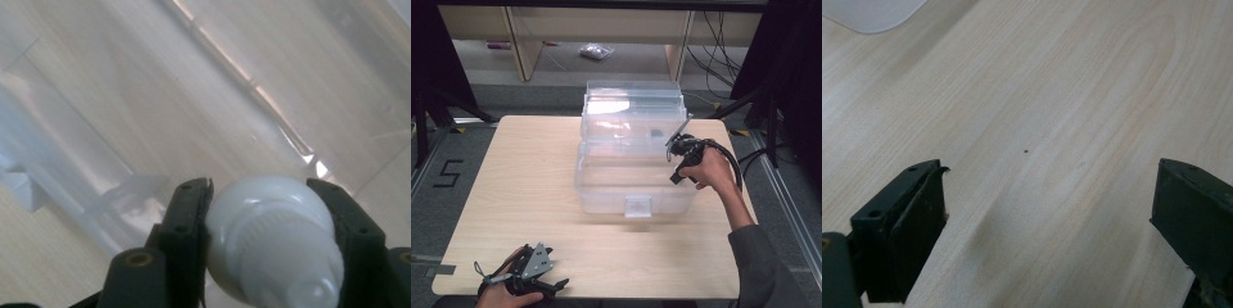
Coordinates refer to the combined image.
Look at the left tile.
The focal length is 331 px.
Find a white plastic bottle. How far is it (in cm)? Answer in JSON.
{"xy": [272, 246], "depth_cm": 6.7}
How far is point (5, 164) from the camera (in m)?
0.115
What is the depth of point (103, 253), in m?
0.215
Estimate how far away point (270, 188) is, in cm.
8.5
